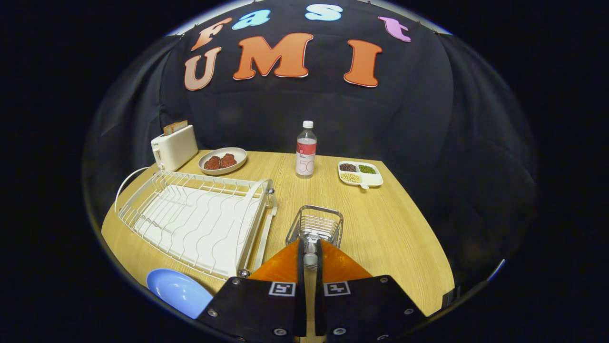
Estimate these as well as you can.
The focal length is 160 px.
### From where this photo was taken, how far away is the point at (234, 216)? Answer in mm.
I'd estimate 307 mm.

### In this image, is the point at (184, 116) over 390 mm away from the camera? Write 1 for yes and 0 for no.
1

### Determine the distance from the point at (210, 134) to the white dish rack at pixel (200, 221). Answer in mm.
Just about 615 mm.

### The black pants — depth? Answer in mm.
I'd need a view that shows the black pants, and this one doesn't.

